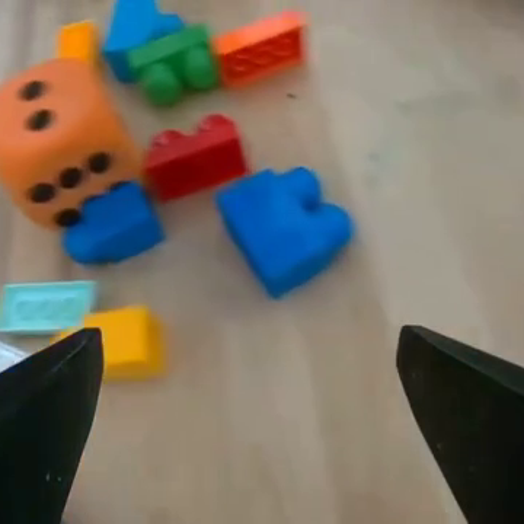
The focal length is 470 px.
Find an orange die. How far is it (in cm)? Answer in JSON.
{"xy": [63, 153], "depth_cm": 26.2}
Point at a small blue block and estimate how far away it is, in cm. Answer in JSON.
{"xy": [290, 230], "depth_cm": 25.5}
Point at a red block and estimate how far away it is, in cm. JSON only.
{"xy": [195, 160], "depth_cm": 29.9}
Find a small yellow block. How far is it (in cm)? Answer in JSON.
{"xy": [79, 45], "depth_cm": 38.5}
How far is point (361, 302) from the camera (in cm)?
26.1
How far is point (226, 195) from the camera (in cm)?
27.5
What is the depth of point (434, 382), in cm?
9.0
